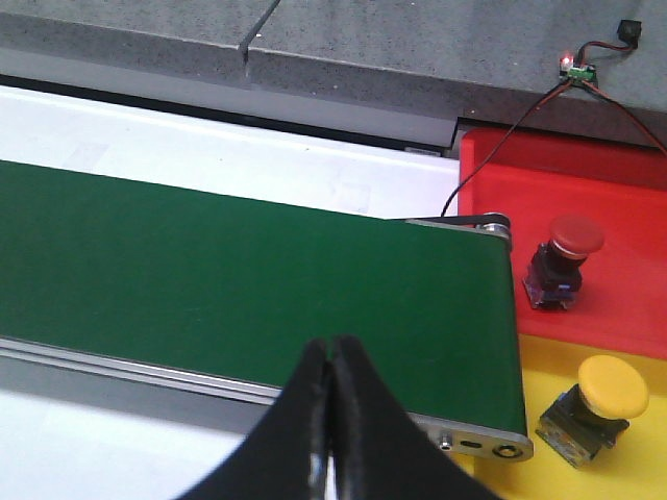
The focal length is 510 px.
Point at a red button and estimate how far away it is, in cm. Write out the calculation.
Position in the image: (577, 234)
Edges: (551, 234), (603, 234)
Apparent size = 603 − 551 = 52 px
Real size ≈ 3.6 cm
Depth = focal length × real size ÷ apparent size = 510 × 3.6 ÷ 52 = 35.3 cm
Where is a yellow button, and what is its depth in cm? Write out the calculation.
Position in the image: (615, 390)
Edges: (579, 386), (646, 386)
Apparent size = 646 − 579 = 67 px
Real size ≈ 3.7 cm
Depth = focal length × real size ÷ apparent size = 510 × 3.7 ÷ 67 = 28.2 cm
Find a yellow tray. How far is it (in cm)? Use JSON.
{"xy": [628, 471], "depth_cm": 33.5}
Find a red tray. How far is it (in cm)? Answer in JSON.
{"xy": [540, 177], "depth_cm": 53.5}
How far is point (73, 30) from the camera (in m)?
0.53
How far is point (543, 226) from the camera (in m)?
0.49
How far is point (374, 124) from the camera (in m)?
0.55
